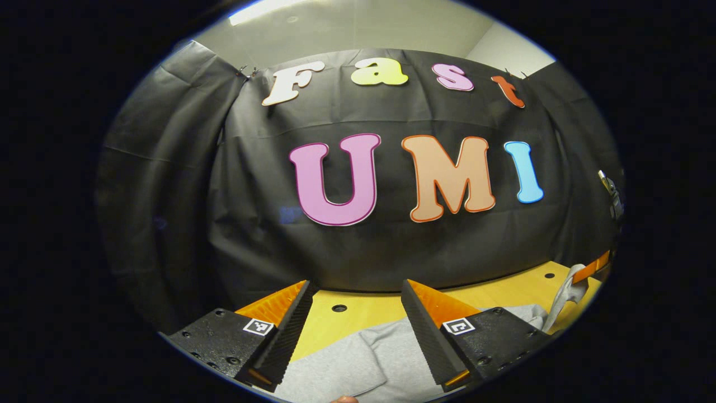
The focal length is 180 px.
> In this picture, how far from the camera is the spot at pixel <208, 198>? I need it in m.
Somewhere near 0.531 m.
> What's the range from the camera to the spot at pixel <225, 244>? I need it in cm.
It's roughly 54.4 cm from the lens.
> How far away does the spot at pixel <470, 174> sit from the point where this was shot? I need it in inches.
The camera is 19.9 in from the spot at pixel <470, 174>.
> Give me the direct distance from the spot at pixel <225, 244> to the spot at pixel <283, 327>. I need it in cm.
Straight line: 68.4 cm.
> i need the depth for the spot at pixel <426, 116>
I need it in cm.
The camera is 53.7 cm from the spot at pixel <426, 116>.
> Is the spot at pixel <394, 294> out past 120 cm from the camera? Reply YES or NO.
NO.
